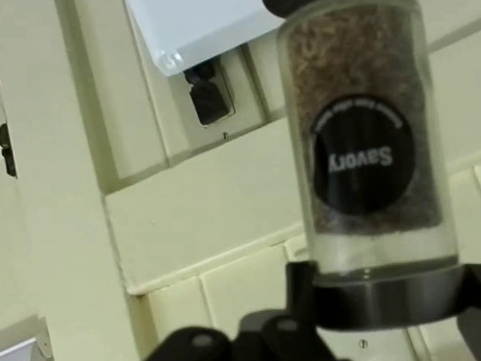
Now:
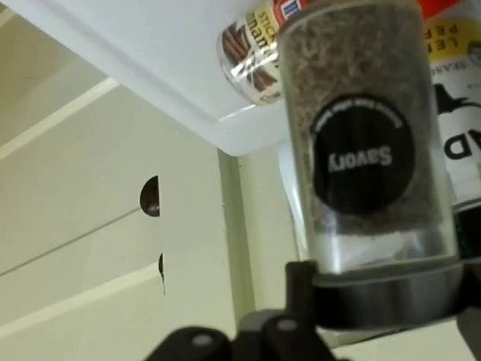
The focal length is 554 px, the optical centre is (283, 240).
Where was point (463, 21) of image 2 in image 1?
out of view
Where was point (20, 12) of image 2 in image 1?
out of view
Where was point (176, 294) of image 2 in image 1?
[26, 142]
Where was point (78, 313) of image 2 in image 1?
out of view
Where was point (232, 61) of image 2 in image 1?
out of view
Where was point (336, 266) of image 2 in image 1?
moved
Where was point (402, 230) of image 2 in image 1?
moved
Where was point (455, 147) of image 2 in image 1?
out of view
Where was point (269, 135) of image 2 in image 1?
out of view
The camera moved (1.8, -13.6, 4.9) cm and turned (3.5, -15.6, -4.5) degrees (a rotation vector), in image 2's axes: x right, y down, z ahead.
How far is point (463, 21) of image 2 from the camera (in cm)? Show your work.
In image 1: out of view, so can't triangulate
Estimated depth ≈ 26.6 cm
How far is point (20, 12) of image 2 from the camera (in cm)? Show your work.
In image 1: out of view, so can't triangulate
Estimated depth ≈ 26.9 cm
